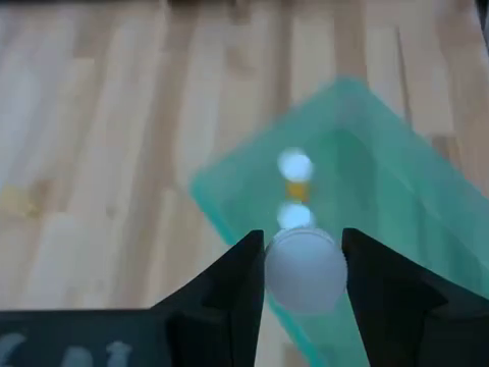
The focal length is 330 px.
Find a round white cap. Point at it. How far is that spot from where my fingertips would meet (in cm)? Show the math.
Where the fingertips would meet: at (302, 244), depth ≈ 11.0 cm
Round white cap: at (306, 268), depth ≈ 9.9 cm
Forward = object depth − fingertip depth = 9.9 − 11.0 = -1.1 cm
Right of the fingertips ≈ 0.0 cm
Down from the fingertips ≈ 0.5 cm
Distance = √(forward² + right² + down²) = √((-1.1)² + 0.0² + 0.5²) = 1.2 cm
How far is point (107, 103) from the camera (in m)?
0.41
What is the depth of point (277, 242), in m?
0.10
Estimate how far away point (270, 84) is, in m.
0.40
